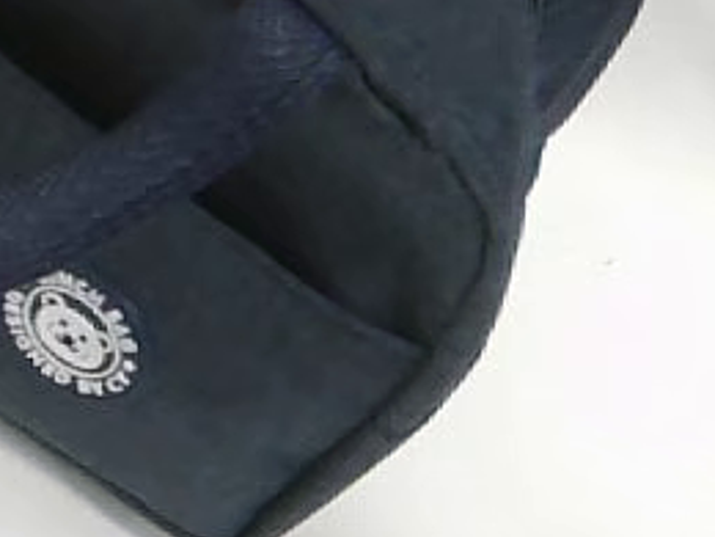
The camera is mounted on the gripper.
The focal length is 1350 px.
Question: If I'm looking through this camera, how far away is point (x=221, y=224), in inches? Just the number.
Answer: 9.9

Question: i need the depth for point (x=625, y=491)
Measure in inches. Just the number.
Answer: 17.6

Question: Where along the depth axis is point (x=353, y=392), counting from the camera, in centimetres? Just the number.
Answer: 27.4

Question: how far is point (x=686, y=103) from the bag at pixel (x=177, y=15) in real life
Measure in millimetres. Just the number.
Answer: 336

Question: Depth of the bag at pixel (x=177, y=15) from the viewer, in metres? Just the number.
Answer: 0.232

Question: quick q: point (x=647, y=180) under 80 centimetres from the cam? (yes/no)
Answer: Yes

